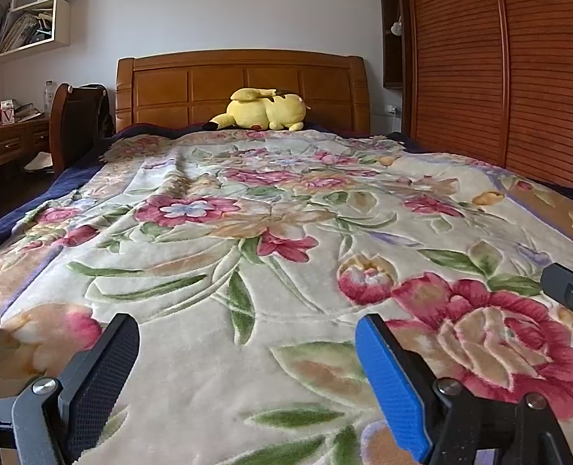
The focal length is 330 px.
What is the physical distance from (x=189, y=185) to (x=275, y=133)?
764 mm

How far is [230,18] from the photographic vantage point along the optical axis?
62.71 inches

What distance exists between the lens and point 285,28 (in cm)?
167.6

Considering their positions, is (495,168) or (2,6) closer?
(495,168)

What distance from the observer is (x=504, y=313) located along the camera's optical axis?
33.7 centimetres

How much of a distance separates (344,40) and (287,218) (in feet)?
5.43

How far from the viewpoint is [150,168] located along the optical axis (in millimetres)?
1016

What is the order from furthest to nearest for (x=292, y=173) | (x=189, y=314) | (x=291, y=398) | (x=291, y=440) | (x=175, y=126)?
(x=175, y=126), (x=292, y=173), (x=189, y=314), (x=291, y=398), (x=291, y=440)

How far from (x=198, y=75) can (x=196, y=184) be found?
109.9 cm

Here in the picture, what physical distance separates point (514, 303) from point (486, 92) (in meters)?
1.02

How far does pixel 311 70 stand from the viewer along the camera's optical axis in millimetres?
1730

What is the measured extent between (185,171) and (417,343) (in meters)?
0.87

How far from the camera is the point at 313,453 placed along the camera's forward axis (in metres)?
0.19

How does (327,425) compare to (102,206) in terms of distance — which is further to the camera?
(102,206)

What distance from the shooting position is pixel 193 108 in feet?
5.36

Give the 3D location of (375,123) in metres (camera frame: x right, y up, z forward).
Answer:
(0.567, 0.675, 1.965)

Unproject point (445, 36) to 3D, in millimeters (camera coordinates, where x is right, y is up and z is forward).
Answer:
(731, 856, 1174)

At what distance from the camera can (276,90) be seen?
1538mm

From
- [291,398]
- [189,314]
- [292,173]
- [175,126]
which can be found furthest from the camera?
[175,126]

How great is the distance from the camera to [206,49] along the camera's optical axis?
163.0 cm

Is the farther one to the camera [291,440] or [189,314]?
[189,314]

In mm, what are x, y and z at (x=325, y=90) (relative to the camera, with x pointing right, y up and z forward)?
(236, 802, 1763)

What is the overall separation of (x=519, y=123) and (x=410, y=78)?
0.75 m
